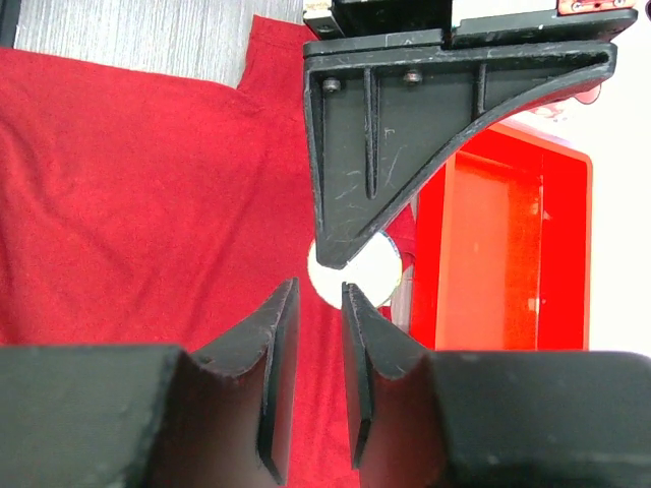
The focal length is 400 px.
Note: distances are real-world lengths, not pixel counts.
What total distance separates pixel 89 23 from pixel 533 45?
0.44 metres

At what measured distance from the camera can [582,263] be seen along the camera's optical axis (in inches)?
23.72

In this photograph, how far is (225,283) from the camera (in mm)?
434

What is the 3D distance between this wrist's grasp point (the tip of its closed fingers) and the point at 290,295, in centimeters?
2.4

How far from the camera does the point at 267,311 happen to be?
0.363 ft

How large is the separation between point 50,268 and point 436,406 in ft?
1.38

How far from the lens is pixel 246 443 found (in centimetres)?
6.4

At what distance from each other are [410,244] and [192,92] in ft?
1.07

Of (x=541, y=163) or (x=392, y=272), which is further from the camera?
(x=541, y=163)

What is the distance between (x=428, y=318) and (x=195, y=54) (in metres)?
0.41

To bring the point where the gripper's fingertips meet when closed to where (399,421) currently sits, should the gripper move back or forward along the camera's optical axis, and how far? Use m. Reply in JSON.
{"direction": "back", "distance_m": 0.096}

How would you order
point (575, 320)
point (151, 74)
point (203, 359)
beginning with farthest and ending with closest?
point (575, 320) > point (151, 74) > point (203, 359)

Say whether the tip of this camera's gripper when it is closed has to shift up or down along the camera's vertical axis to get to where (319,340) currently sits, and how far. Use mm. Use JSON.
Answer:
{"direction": "down", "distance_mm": 97}

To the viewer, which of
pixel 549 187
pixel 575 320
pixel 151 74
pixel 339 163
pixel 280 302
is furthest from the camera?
pixel 549 187

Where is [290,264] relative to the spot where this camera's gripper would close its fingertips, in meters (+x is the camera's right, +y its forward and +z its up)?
(-0.040, 0.320, -0.007)

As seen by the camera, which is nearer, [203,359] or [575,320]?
[203,359]

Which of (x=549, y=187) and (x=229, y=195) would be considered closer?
(x=229, y=195)

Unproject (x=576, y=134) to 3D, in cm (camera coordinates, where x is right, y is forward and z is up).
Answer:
(37.9, 60.1, 16.6)

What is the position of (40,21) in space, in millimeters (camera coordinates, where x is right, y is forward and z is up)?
(-274, 377, 212)

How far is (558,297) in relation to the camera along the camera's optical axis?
2.051 feet

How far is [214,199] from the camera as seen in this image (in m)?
0.43

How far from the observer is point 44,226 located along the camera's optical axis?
0.36 meters

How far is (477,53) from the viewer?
0.13 meters

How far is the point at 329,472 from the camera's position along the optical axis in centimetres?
47.1

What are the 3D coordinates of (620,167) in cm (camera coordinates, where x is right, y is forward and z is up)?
(44.0, 59.0, 11.4)

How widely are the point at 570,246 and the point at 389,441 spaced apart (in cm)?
67.4

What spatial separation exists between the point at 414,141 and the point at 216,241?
32.3cm
